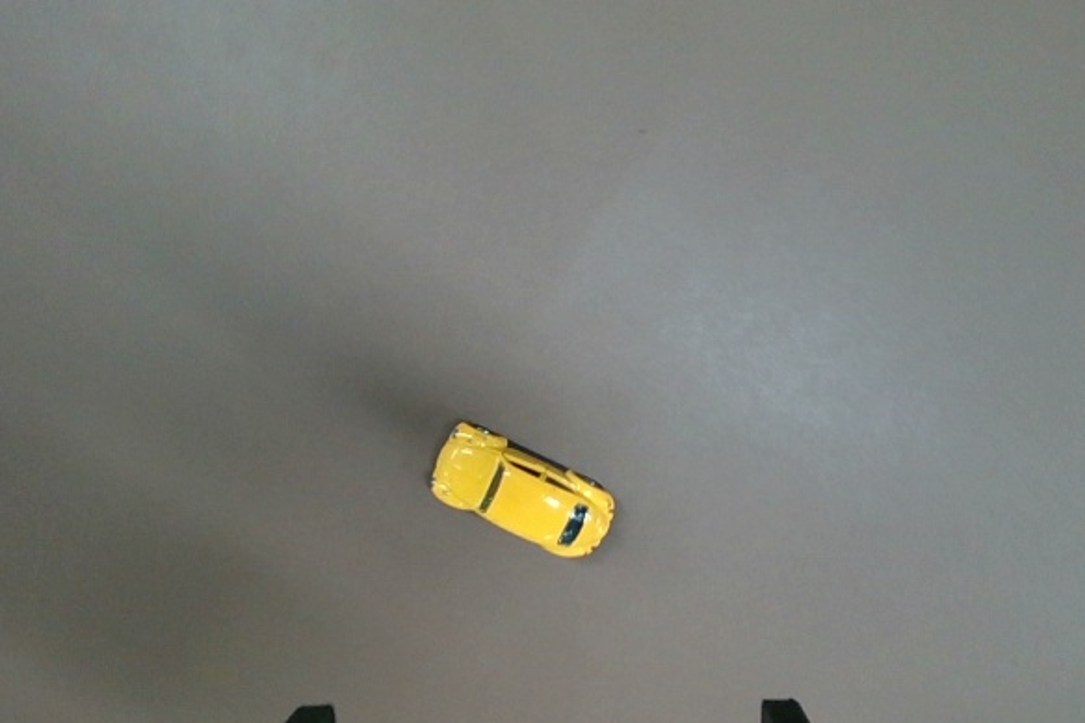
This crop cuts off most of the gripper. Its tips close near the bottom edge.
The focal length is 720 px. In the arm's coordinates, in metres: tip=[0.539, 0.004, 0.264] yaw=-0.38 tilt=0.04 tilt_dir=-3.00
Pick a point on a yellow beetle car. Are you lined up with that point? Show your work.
Yellow beetle car: at (539, 500)
Where the gripper would land: (590, 499)
Offset right in the picture ≈ -0.028 m
Offset up in the picture ≈ 0.002 m
Picture right, in the arm's axes = (cos(yaw), sin(yaw)) = (cos(-0.38), sin(-0.38)) = (0.929, -0.371)
Picture up, in the arm's axes = (-sin(yaw), cos(yaw)) = (0.371, 0.929)
Move = offset right · picture right + offset up · picture up = -0.028 · (0.929, -0.371) + 0.002 · (0.371, 0.929) = (-0.025, 0.012) m
Goal = tip + move = (0.539, 0.004) + (-0.025, 0.012) = (0.514, 0.016) m
Distance to move = √((-0.025)² + 0.012²) = 0.028 m
Lined up (within 0.02 m)? 0.028 ≥ 0.02, so no
